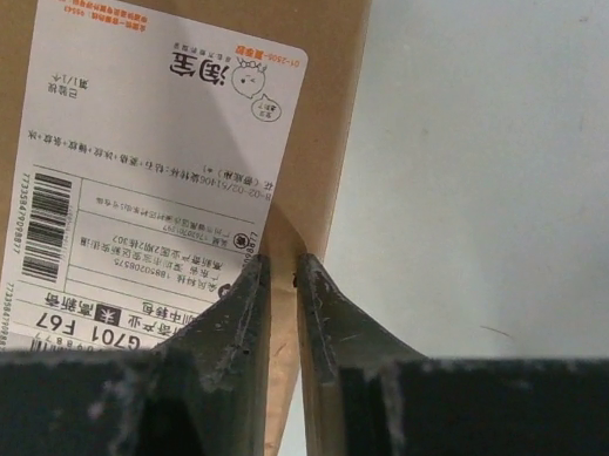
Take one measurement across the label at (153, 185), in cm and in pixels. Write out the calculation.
Physical size ≈ 8.1 cm
Opposite edges: (15, 165), (269, 202)
Size in pixels = √((269 - 15)² + (202 - 165)²) = 257 px
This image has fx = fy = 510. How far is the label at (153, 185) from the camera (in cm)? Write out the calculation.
Distance from the camera = focal length · physical size / size in pixels = 510 · 8.1 / 257 = 16.1 cm
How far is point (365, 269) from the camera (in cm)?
23.7
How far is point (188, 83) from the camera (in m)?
0.146
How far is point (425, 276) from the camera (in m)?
0.229
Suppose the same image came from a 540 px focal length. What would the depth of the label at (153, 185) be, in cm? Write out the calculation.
Distance from the camera = focal length · physical size / size in pixels = 540 · 8.1 / 257 = 17.0 cm
